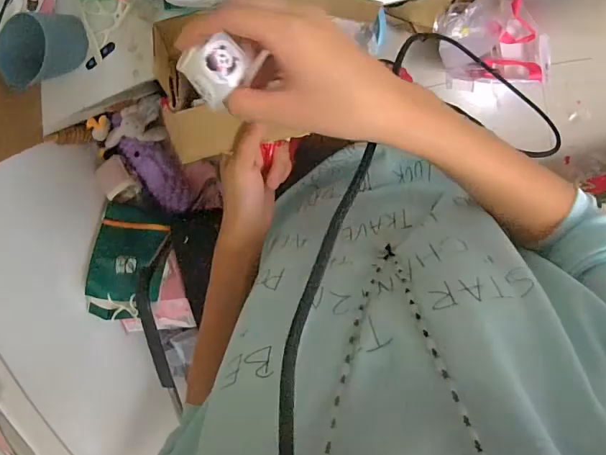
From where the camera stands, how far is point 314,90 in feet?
0.736

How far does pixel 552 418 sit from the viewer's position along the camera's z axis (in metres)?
0.152

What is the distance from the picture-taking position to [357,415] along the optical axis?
0.665ft

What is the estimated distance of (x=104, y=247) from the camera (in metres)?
1.092

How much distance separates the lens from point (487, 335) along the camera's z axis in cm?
19.8

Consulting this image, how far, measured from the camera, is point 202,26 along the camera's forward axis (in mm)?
220

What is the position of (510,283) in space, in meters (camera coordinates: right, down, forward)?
(0.114, 0.031, 0.223)

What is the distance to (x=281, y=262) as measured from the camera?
1.184 feet

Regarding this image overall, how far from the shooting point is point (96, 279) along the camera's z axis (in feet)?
3.320

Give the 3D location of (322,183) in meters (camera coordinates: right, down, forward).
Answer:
(0.018, -0.042, 0.423)

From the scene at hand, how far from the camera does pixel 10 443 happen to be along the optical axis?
71.8cm
